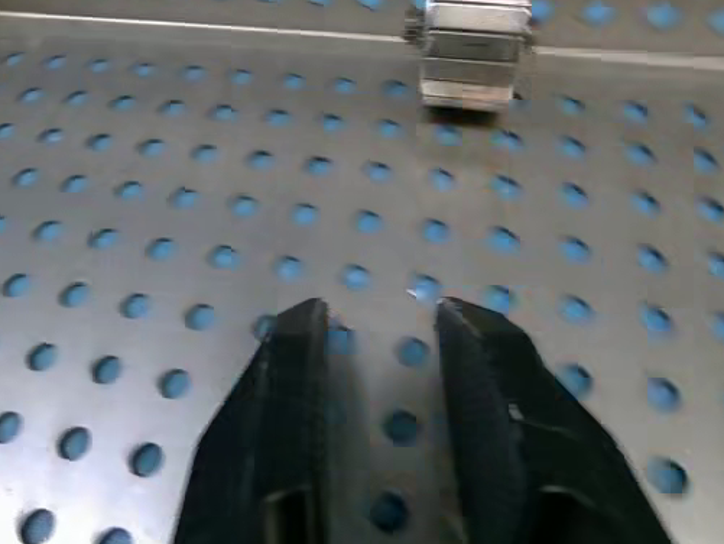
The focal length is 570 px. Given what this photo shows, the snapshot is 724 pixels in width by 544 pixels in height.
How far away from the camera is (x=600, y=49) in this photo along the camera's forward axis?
162mm

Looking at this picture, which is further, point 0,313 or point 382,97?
point 382,97

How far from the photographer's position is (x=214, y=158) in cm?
14.2

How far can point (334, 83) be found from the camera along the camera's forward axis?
157 mm

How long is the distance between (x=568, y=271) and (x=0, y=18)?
0.189m

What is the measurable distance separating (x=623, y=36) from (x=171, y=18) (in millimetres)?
132

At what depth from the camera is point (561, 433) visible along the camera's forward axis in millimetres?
66

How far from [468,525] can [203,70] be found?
138 millimetres

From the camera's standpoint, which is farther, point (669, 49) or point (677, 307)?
point (669, 49)

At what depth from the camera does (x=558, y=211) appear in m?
0.134

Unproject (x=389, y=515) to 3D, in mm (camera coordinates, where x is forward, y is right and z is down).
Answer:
(96, 5, 41)

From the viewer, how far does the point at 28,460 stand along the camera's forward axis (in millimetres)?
103

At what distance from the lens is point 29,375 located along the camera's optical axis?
0.112 metres

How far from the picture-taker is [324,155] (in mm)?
143

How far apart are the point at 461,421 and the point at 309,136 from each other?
0.088 metres

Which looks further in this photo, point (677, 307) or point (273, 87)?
point (273, 87)

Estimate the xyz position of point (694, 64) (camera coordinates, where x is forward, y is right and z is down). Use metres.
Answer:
(0.161, 0.091, -0.057)

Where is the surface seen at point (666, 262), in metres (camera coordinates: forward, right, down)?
(0.128, 0.066, -0.002)

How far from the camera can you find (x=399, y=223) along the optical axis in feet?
0.433

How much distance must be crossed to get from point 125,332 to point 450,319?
0.068m

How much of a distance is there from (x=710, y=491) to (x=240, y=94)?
139mm
